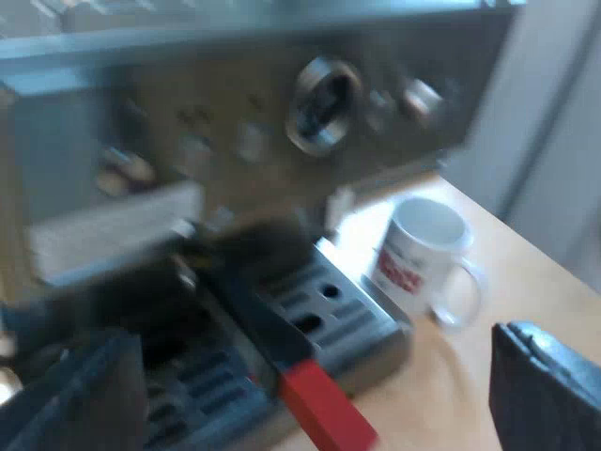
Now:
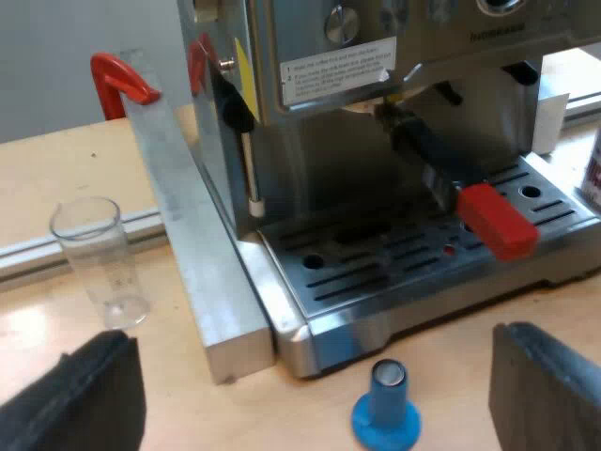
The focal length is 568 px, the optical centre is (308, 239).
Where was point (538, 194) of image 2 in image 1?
[336, 293]
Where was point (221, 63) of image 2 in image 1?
out of view
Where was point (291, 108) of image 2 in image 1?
[50, 280]
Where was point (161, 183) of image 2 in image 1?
out of view
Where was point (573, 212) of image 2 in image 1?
[372, 316]
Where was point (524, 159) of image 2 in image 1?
[318, 248]
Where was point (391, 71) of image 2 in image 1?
[189, 220]
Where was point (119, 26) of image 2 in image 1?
out of view
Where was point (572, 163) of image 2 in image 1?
[358, 244]
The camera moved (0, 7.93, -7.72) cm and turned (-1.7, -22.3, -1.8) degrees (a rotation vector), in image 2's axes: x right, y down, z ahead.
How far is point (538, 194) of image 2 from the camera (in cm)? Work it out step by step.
In image 1: (336, 293)
Lens distortion: small
Corrected for the turn = (336, 293) rotated by (1.7, 22.3, 1.8) degrees = (572, 285)
Disparity in y = 285 - 194 = 91 px
Pixels from centre = 285 - 239 = 46 px
Depth = (focal length × move down - pixels from centre × move ahead) / disparity = (568 × 7.93 - 46 × (-7.72)) / 91 = (4504.24 - (-355.12)) / 91 = 4859.36 / 91 = 53.4 cm
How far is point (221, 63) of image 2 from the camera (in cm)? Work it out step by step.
In image 1: out of view, so can't triangulate
Depth ≈ 35.8 cm
